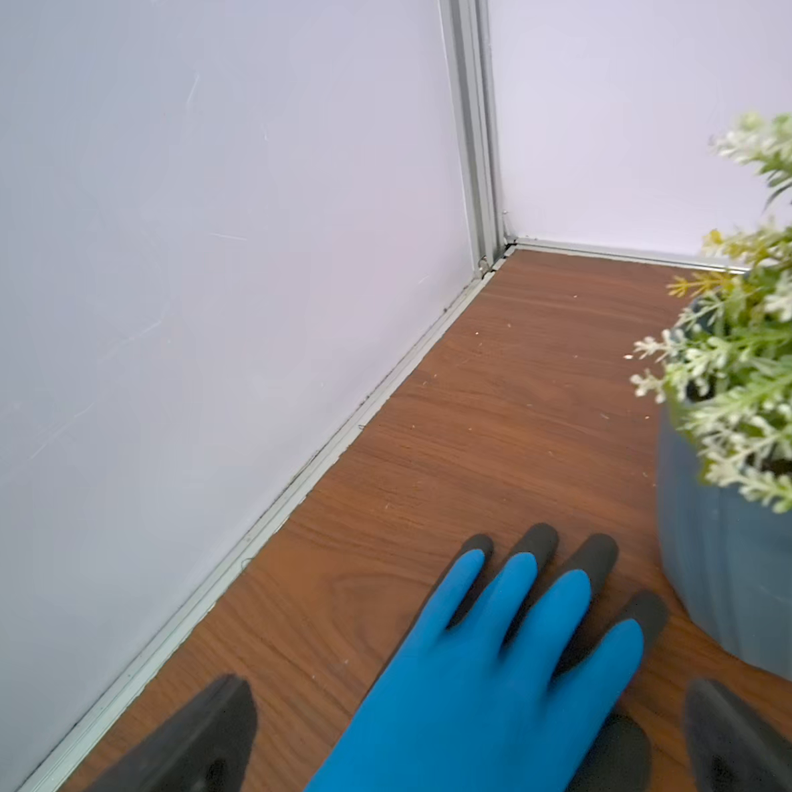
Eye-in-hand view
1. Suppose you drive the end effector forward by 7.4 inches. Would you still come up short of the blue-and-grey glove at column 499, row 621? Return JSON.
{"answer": false}
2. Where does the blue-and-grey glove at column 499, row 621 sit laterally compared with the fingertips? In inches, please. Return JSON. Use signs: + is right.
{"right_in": 0.7}
